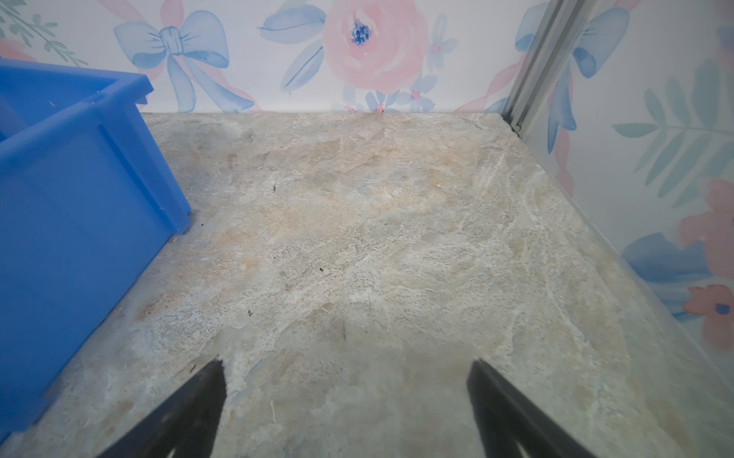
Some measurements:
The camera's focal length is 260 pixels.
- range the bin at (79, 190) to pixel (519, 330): 29.0 centimetres
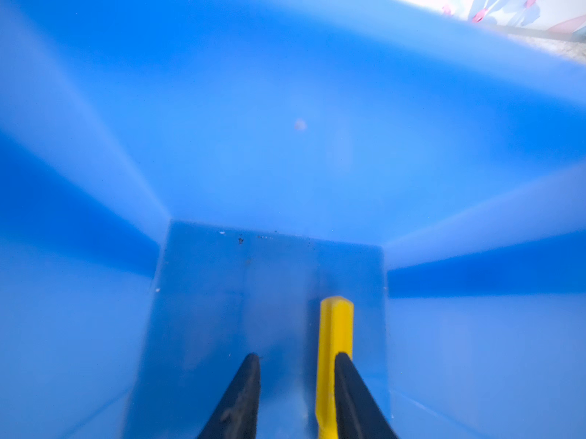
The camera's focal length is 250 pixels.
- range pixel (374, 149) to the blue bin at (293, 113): 2.5 centimetres
